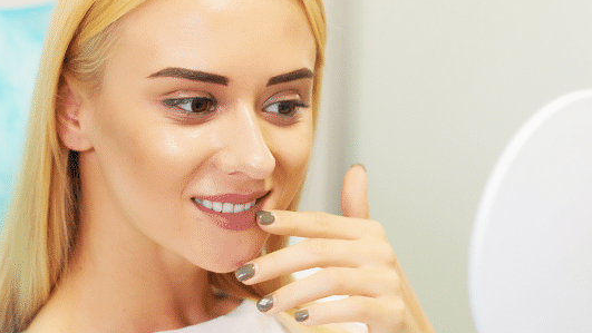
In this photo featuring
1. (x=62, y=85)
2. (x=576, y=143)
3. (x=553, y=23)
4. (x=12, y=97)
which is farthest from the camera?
(x=553, y=23)

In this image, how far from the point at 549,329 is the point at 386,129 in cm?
102

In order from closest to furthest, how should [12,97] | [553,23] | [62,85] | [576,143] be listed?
[576,143]
[62,85]
[12,97]
[553,23]

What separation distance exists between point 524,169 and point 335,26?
1.02 metres

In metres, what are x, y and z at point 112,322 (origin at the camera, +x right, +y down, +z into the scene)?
(-0.19, 0.16, 0.79)

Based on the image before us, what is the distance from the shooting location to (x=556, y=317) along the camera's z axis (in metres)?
0.66

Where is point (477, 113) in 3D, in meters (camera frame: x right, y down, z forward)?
(0.37, -0.11, 1.60)

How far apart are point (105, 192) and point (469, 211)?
1.02 m

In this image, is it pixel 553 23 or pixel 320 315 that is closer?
pixel 320 315

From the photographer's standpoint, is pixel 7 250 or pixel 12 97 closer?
pixel 7 250

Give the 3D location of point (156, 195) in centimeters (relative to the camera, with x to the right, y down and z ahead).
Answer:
(-12, 3, 67)

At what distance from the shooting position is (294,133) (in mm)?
716

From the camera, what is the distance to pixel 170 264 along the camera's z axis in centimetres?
81

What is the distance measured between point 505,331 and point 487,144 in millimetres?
1024

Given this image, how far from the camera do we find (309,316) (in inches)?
26.8

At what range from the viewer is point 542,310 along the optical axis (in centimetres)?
64

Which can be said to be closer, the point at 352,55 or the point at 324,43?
the point at 324,43

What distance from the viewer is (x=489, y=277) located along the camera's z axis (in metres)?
0.60

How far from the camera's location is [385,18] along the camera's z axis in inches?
63.7

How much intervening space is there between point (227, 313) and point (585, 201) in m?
0.41

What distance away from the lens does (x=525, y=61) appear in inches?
61.8

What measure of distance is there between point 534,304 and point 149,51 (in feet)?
1.27

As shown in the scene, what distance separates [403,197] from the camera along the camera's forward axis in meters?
1.65
